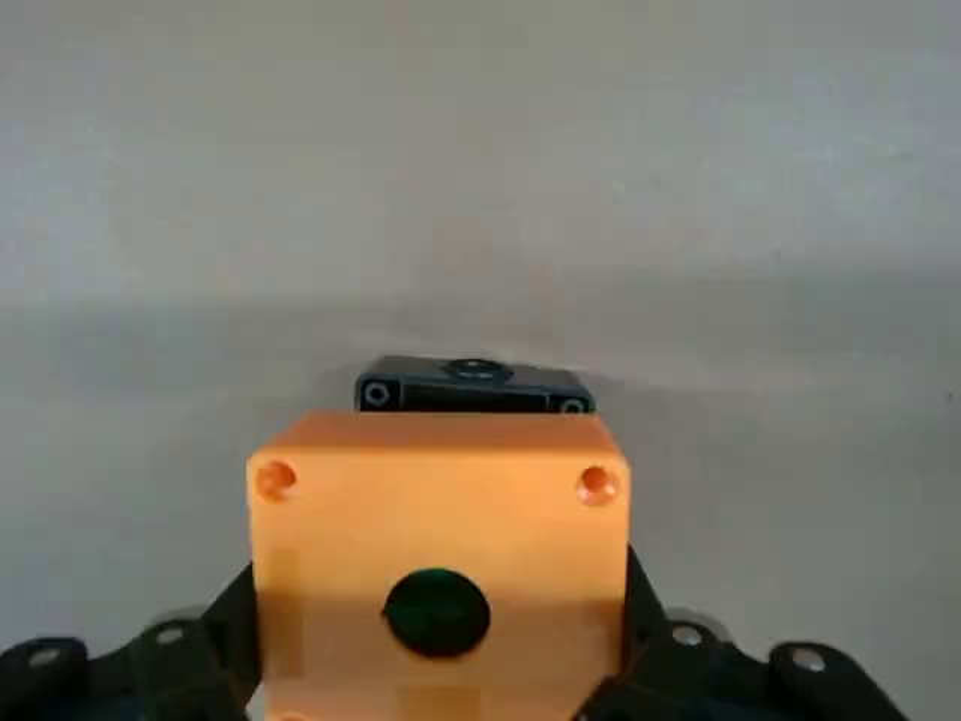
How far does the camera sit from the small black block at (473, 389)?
Maybe 16.7 cm.

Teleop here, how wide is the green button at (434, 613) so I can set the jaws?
About 2.0 cm.

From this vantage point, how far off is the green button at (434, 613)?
11.7 cm or so.

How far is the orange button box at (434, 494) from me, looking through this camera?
The camera is 11.3 cm from the orange button box at (434, 494).

